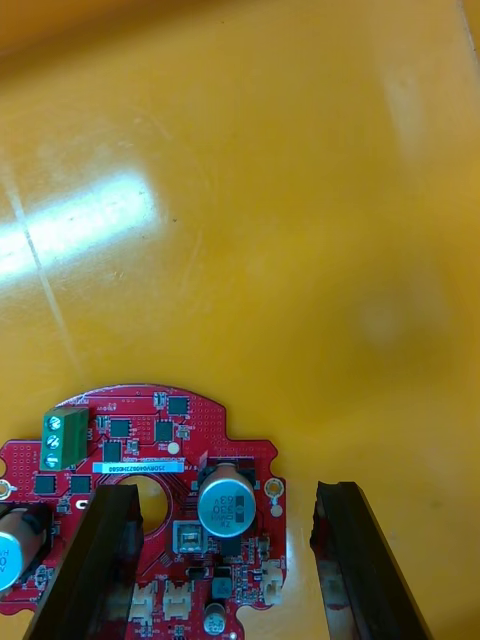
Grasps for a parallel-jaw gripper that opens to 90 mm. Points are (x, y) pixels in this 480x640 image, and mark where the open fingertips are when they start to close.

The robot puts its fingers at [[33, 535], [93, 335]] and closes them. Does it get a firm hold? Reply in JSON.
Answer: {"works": false, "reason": "blocked"}

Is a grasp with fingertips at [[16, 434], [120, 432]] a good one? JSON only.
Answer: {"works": true}

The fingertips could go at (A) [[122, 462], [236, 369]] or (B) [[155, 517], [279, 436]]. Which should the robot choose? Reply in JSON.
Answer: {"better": "B", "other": "misses"}

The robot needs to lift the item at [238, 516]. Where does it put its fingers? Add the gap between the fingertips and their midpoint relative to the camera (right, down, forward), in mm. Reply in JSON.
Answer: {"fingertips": [[162, 494], [287, 484]], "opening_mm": 38, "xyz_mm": [-2, 54, 118]}

